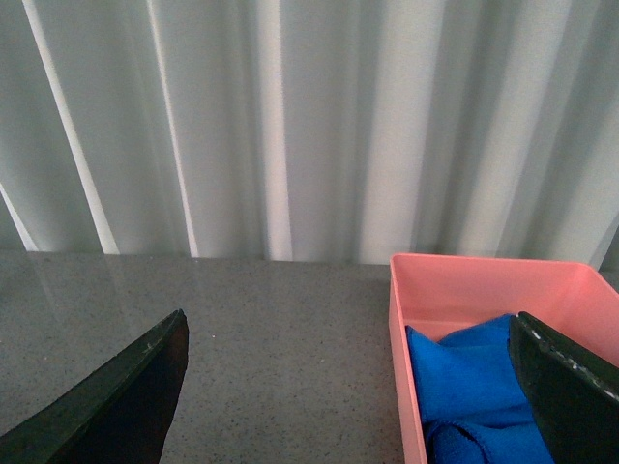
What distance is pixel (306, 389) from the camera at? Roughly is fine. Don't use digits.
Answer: seventeen inches
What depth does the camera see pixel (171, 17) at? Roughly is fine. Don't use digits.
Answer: nineteen inches
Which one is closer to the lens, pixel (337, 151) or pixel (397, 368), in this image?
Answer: pixel (397, 368)
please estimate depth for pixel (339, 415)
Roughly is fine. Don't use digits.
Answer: sixteen inches
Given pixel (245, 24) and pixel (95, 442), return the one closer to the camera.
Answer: pixel (95, 442)
